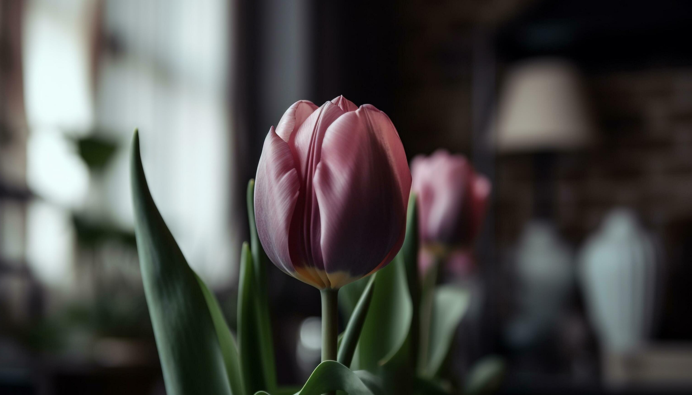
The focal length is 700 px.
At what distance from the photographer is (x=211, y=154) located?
7.20ft

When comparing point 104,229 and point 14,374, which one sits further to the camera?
point 104,229

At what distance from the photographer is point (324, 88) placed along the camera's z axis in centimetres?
267

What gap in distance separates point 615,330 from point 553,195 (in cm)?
151

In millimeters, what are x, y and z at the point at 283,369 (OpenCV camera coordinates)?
(-99, 272, 1096)

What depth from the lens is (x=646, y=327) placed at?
150 cm

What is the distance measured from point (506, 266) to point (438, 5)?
1309 millimetres

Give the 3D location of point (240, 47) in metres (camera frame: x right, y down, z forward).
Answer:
(-0.37, -0.52, 2.40)

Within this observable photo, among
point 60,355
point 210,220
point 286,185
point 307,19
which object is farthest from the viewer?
point 307,19

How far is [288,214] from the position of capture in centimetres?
26

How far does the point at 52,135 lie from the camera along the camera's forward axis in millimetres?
1426

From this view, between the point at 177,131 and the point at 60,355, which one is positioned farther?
the point at 177,131

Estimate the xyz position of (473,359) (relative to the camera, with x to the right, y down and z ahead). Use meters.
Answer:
(0.31, 0.40, 1.71)

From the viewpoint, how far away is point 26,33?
136 cm

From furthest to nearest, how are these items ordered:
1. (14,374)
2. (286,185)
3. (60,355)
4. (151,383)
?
(60,355)
(151,383)
(14,374)
(286,185)

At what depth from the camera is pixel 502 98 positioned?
2954 mm

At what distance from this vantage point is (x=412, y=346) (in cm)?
34

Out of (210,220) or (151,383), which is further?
(210,220)

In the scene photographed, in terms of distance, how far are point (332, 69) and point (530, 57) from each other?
0.84m

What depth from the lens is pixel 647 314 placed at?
4.87ft

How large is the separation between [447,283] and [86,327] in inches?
52.9

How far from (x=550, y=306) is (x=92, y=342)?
1091 mm

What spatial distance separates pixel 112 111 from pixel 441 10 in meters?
1.98
